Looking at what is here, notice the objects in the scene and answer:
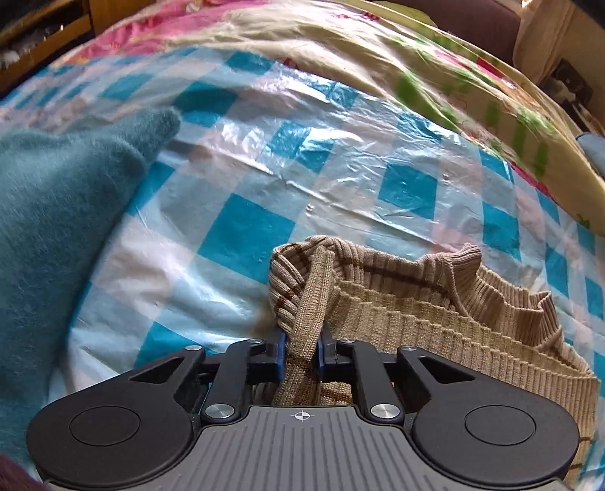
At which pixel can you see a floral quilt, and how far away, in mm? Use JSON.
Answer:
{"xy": [378, 45], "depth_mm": 364}

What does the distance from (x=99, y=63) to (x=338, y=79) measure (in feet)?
1.303

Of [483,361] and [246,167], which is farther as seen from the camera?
[246,167]

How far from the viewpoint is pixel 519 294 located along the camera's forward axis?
0.195 m

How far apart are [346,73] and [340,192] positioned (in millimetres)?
205

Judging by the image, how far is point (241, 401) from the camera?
2.41 inches

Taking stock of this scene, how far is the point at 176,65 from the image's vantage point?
0.251 m

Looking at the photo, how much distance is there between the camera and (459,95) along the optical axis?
345mm

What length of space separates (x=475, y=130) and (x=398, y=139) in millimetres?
162

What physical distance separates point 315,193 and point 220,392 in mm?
184

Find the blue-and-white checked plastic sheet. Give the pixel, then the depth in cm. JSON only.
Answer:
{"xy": [245, 230], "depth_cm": 19.6}

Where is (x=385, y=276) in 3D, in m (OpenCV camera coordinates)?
(0.046, 0.009, 0.157)

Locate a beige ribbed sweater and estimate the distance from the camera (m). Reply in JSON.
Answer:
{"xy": [435, 313], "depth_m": 0.157}

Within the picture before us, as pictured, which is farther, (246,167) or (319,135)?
(319,135)

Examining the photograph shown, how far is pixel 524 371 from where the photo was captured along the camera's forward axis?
5.62 inches

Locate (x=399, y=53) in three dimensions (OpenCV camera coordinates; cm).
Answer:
(16.4, -35.9, 37.0)

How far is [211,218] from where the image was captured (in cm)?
19.4

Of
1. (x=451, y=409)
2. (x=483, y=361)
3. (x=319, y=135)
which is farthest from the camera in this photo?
(x=319, y=135)

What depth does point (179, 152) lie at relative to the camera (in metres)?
0.211

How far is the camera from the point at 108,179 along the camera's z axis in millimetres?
150
